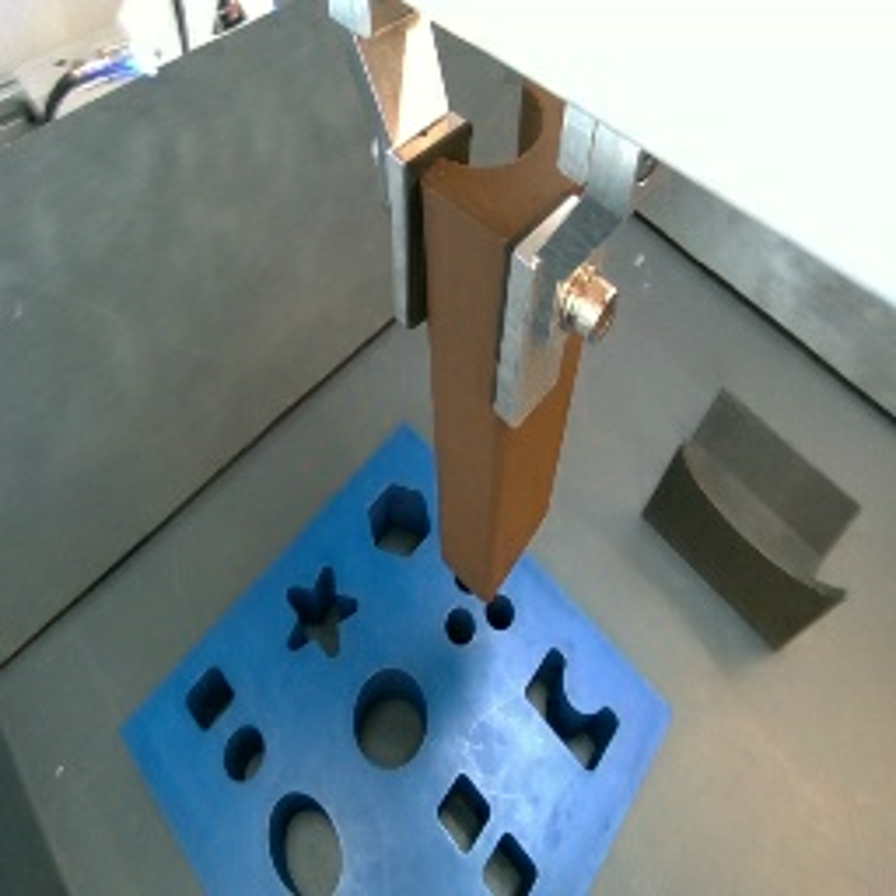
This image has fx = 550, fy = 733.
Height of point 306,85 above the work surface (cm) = 16
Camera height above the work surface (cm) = 38
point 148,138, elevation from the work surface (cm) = 18
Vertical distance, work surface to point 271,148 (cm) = 14
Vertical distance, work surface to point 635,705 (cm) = 5
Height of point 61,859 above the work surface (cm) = 0
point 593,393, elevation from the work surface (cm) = 0
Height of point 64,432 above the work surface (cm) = 8
